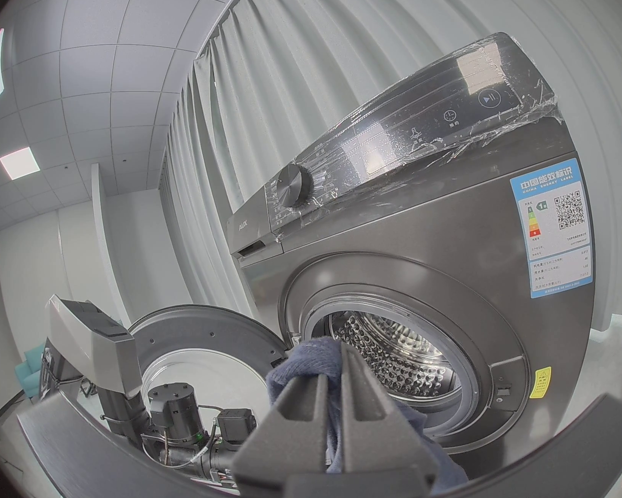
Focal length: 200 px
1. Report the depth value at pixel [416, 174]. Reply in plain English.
Looks like 157 millimetres.
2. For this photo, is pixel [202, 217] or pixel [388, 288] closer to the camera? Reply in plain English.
Pixel [388, 288] is the nearer one.
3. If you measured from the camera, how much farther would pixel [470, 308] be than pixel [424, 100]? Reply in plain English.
30 millimetres.
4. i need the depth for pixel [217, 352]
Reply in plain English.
Looks like 358 millimetres.
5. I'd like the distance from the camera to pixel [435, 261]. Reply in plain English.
The camera is 173 millimetres from pixel [435, 261].
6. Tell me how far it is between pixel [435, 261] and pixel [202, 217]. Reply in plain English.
Straight line: 1788 millimetres.
